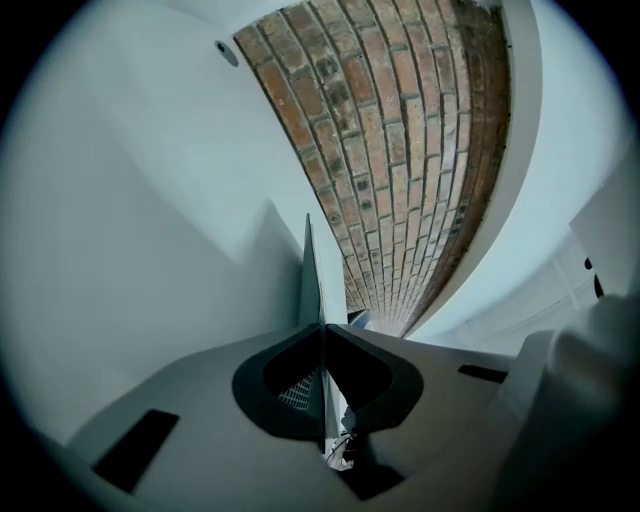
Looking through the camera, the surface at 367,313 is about 98.0 centimetres away.
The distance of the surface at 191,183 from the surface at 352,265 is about 74.7 centimetres.
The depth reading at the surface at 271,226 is 18.5 centimetres.
